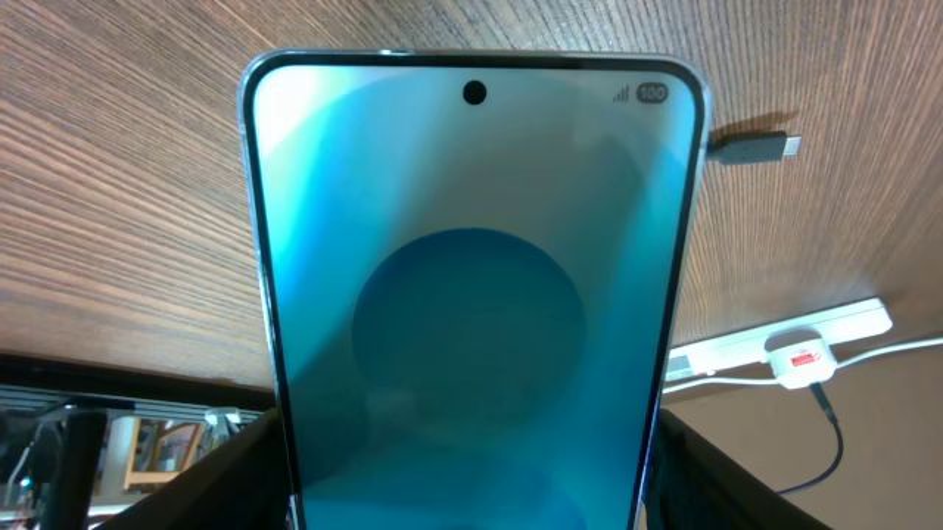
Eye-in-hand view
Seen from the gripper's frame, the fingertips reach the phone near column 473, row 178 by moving one millimetre right, fifty-three millimetres up and two millimetres back.
